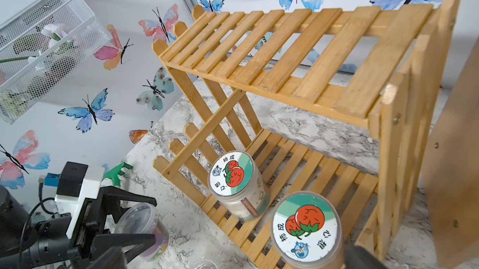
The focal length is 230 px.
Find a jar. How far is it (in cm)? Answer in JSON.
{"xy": [236, 183], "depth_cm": 35.6}
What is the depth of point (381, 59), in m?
0.149
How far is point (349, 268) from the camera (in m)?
0.095
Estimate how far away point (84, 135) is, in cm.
70.7
